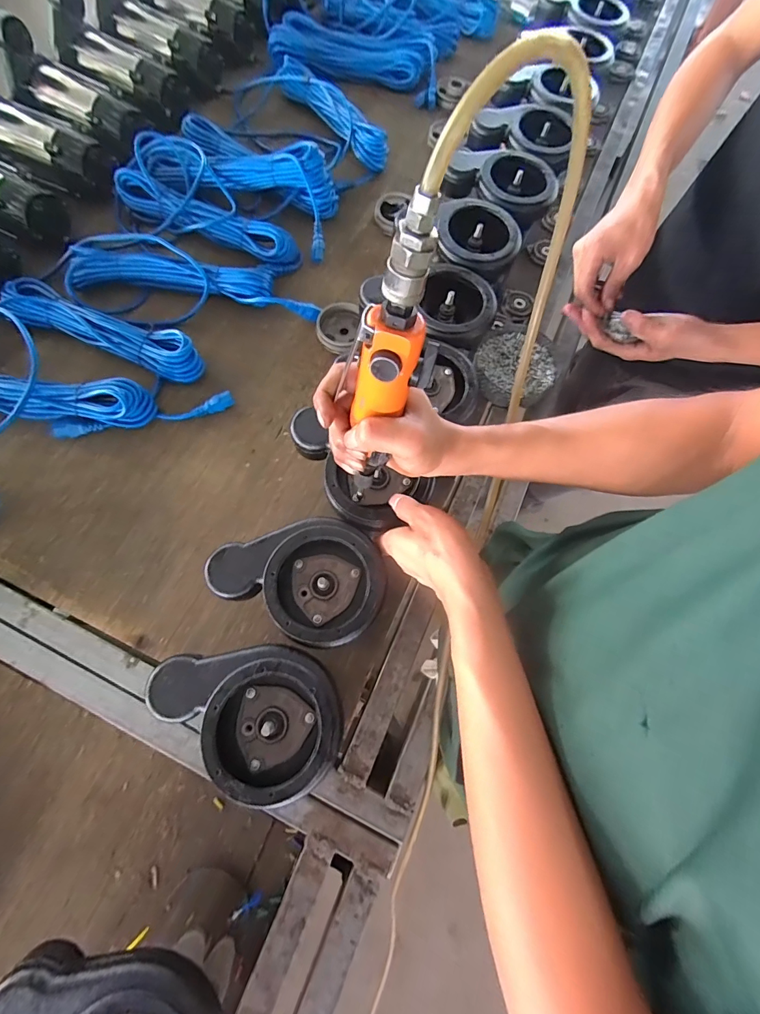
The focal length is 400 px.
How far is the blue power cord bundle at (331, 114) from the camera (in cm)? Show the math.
Edges: (281, 65), (387, 159)
Real size: about 29.6 cm
Size in pixels = sqrt((387 - 281)^2 + (159 - 65)^2) = 142 px
Depth = focal length * real size / size in pixels = 400 * 29.6 / 142 = 83.4 cm
